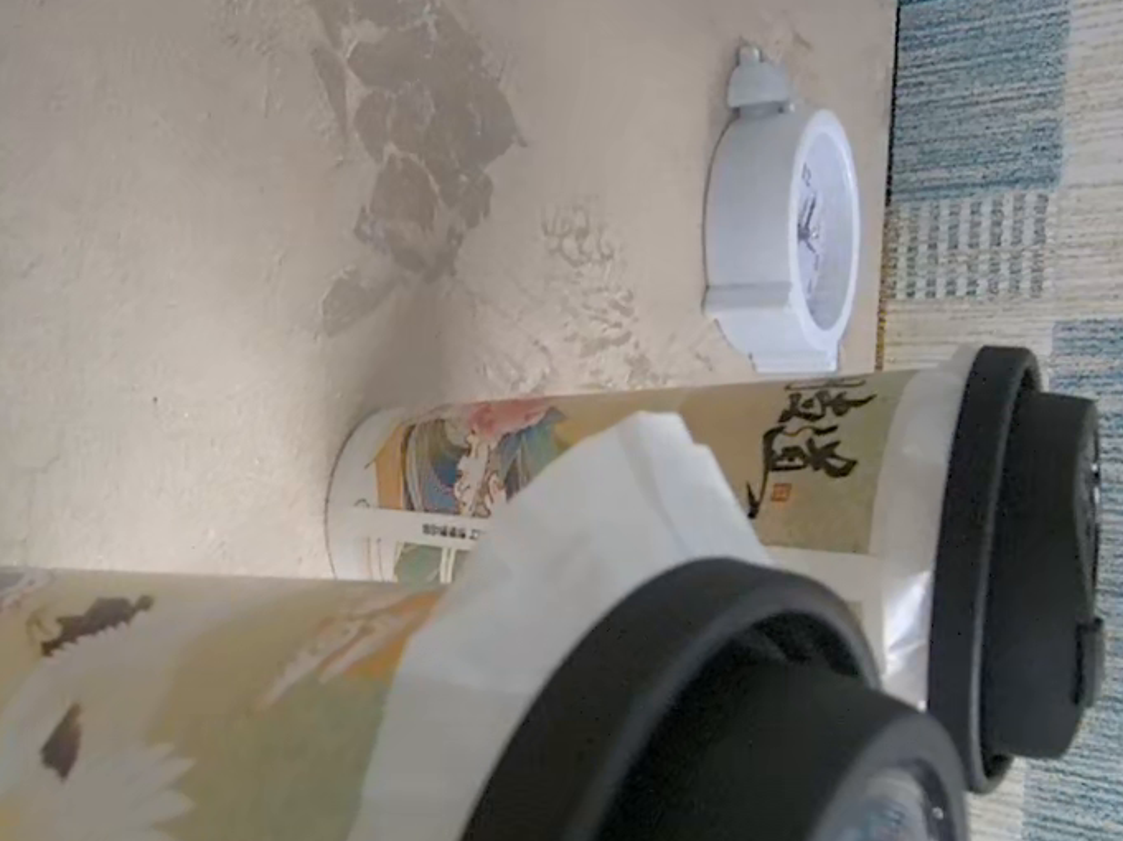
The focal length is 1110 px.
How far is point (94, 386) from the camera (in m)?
0.24
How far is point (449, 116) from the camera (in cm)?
33.1
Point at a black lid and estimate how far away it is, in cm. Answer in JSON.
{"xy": [1014, 553], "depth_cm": 22.7}
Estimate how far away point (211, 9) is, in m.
0.26
